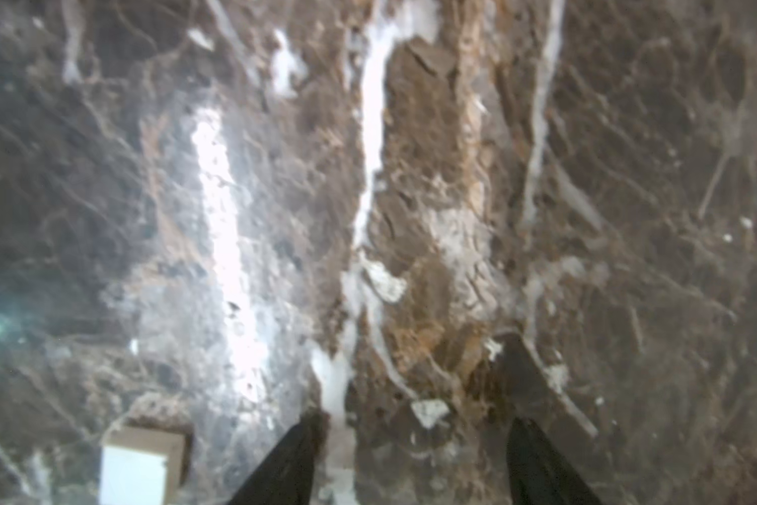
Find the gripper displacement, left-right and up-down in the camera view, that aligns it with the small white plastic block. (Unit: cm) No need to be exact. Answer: left: 8 / down: 0
